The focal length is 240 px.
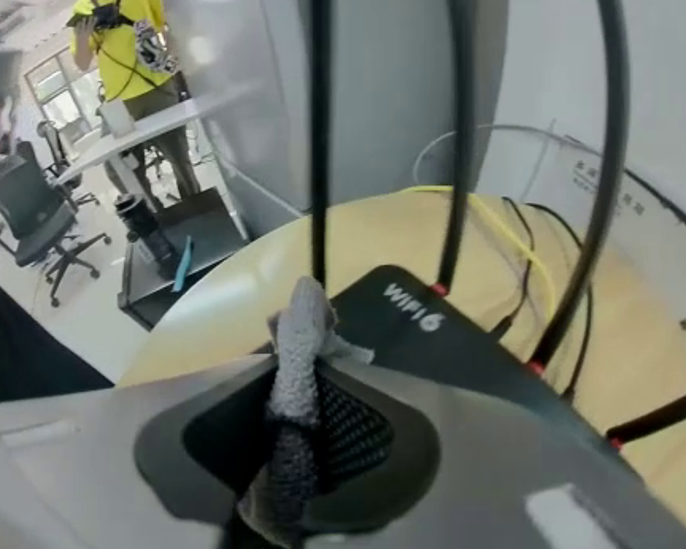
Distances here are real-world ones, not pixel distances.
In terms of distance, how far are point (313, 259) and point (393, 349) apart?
0.070 meters

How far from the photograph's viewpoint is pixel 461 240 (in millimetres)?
143

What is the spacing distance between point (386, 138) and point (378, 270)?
300mm

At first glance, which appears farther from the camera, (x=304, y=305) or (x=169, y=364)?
(x=169, y=364)

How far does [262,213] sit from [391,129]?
1.000ft

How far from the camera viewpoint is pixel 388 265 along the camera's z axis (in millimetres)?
172

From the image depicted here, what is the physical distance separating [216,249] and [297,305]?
21.71 inches

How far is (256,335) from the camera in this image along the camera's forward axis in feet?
0.613

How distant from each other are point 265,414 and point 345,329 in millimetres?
67

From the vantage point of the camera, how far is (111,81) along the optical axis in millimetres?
557

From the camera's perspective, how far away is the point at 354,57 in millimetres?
231

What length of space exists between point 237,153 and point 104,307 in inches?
55.39

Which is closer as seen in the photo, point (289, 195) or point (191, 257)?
point (289, 195)

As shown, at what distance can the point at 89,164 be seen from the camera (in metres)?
0.456

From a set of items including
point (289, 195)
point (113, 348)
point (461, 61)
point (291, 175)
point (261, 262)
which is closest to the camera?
point (461, 61)

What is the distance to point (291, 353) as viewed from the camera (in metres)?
0.102

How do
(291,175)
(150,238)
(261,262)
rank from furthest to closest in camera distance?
(150,238) → (291,175) → (261,262)

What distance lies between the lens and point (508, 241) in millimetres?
237

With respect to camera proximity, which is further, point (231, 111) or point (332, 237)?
point (231, 111)

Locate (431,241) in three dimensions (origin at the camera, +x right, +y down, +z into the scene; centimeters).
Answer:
(9.1, -3.2, 24.5)

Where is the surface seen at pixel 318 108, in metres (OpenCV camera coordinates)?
(-0.008, -0.069, 0.085)

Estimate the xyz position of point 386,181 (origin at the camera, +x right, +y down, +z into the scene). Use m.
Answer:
(0.087, -0.174, 0.438)

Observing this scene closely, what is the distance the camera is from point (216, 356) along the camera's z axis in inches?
6.84
